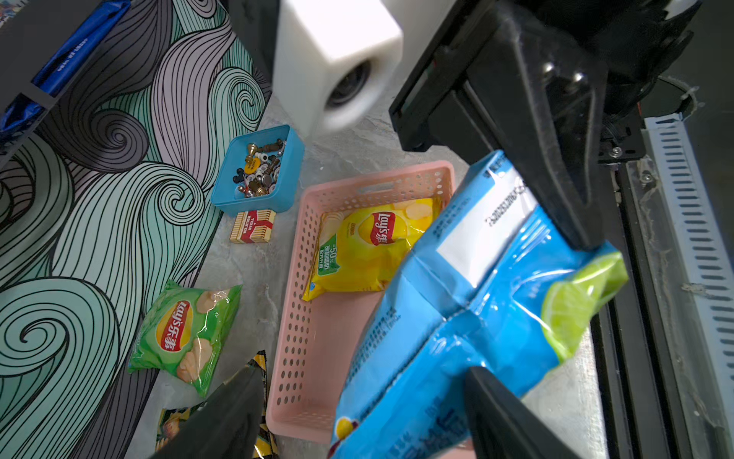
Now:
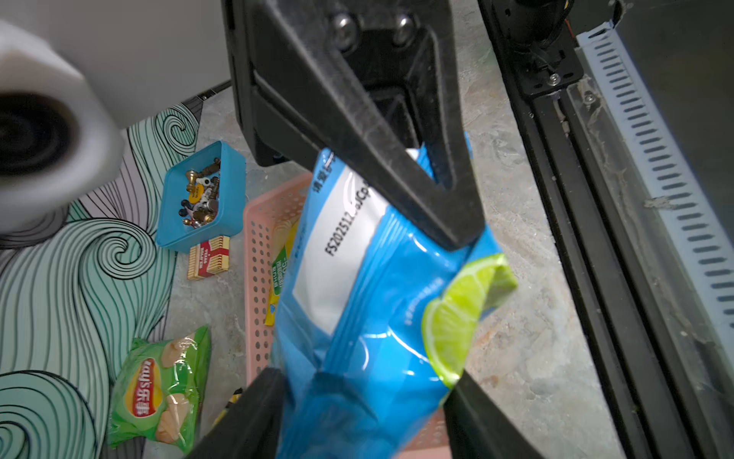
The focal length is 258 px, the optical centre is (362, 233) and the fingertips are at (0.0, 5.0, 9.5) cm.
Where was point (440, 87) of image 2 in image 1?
[589, 131]
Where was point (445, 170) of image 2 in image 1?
[582, 192]
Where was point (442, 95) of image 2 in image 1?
[589, 137]
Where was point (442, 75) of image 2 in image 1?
[592, 123]
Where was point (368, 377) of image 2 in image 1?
[500, 328]
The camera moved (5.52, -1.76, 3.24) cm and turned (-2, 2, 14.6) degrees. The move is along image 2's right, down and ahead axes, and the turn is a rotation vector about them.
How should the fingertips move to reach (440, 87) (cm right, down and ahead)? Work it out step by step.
In image 1: (589, 131)
Lens distortion: small
Without the rotation = (589, 131) rotated by (2, -2, -14.6) degrees = (544, 71)
Shift in x = 544 - 440 = 104 px
Pixels from centre = 544 - 362 = 182 px
Depth = (focal length · move right - pixels from centre · move ahead) / shift = (258 · 5.52 - 182 · 3.24) / 104 = (1424.16 - 589.68) / 104 = 834.48 / 104 = 8.0 cm
Right of the camera ≈ 2.4 cm
Down from the camera ≈ -4.2 cm
Offset = (right, down, depth) - fingertips = (2.4, -4.2, 8.0) - (0.0, 5.0, 9.5) = (2.4, -9.2, -1.5) cm
Would closing now pinch that exact spot? no
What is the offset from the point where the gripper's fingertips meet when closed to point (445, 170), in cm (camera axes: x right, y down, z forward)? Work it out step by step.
In image 1: (582, 192)
Lens distortion: small
Without the rotation = (582, 192) rotated by (2, -2, -14.6) degrees = (551, 132)
Shift in x = 551 - 445 = 106 px
Pixels from centre = 551 - 362 = 189 px
Depth = (focal length · move right - pixels from centre · move ahead) / shift = (258 · 5.52 - 189 · 3.24) / 106 = (1424.16 - 612.36) / 106 = 811.8 / 106 = 7.7 cm
Right of the camera ≈ 2.5 cm
Down from the camera ≈ -1.7 cm
Offset = (right, down, depth) - fingertips = (2.5, -1.7, 7.7) - (0.0, 5.0, 9.5) = (2.5, -6.7, -1.8) cm
Would closing now pinch that exact spot? no
